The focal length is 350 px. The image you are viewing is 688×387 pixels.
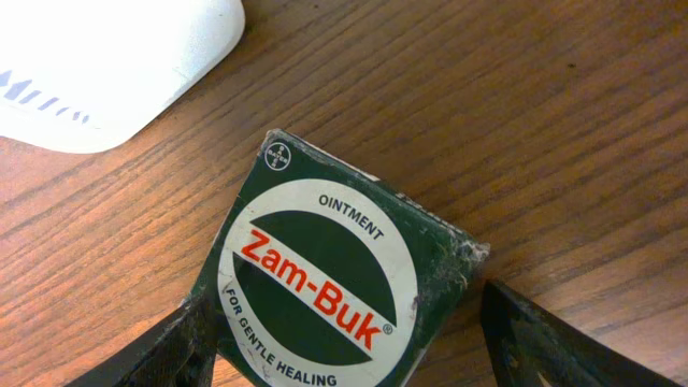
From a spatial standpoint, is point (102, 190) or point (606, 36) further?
point (102, 190)

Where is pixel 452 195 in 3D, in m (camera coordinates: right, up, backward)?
(0.033, -0.001, -0.104)

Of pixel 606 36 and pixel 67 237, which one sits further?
pixel 67 237

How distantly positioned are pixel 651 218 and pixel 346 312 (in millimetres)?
82

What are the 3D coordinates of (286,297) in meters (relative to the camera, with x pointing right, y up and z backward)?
(-0.014, -0.027, -0.091)

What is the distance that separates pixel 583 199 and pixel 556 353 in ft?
0.17

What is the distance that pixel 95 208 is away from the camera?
144 millimetres

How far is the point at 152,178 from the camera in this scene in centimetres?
13.6

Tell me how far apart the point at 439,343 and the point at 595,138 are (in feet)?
0.23

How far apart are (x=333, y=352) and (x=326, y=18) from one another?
0.11 meters

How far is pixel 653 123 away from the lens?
0.298ft

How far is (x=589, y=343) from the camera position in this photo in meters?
0.06

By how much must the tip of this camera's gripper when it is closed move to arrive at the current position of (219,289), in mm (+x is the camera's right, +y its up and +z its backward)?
(-33, 8, -2)

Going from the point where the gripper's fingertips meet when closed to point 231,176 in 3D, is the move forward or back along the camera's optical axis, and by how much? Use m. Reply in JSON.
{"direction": "forward", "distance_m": 0.031}

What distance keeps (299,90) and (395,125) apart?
1.43 inches

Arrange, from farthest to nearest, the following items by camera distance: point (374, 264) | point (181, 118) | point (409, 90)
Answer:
point (181, 118) > point (409, 90) > point (374, 264)

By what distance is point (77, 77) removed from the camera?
0.11 metres

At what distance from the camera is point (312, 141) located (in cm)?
11.8

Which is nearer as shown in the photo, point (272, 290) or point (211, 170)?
point (272, 290)

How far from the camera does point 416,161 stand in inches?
4.23

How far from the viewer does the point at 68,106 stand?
0.12 meters

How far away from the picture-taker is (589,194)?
94mm

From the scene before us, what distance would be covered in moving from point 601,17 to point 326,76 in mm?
82

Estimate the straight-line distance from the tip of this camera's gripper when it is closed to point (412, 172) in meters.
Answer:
0.05

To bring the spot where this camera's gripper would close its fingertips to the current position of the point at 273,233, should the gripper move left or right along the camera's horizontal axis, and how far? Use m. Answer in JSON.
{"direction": "left", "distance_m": 0.018}

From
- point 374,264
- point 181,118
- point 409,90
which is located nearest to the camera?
point 374,264

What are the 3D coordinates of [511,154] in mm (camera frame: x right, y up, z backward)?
(49, 11, -100)
